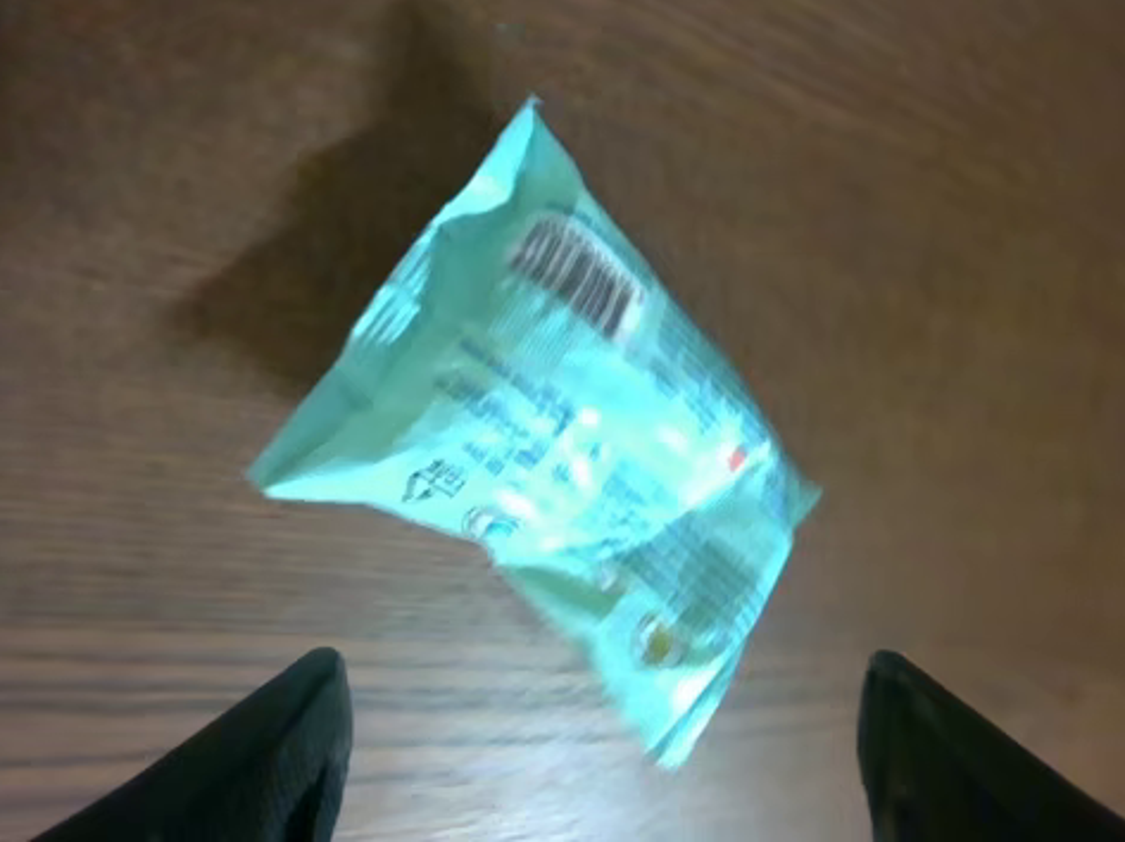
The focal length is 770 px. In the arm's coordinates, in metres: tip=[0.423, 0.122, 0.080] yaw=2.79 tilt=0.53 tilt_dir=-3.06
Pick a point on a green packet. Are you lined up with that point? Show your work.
Green packet: at (531, 415)
Going straight down, the gripper lands at: (445, 534)
Offset right in the picture ≈ 0.015 m
Offset up in the picture ≈ 0.023 m
Picture right, in the arm's axes = (cos(yaw), sin(yaw)) = (cos(2.79), sin(2.79)) = (-0.939, 0.344)
Picture up, in the arm's axes = (-sin(yaw), cos(yaw)) = (-0.344, -0.939)
Move = offset right × picture right + offset up × picture up = 0.015 × (-0.939, 0.344) + 0.023 × (-0.344, -0.939) = (-0.022, -0.016) m
Goal = tip + move = (0.423, 0.122) + (-0.022, -0.016) = (0.401, 0.106) m
Length of the move = √((-0.022)² + (-0.016)²) = 0.027 m
Lined up (within 0.02 m)? 0.027 ≥ 0.02, so no
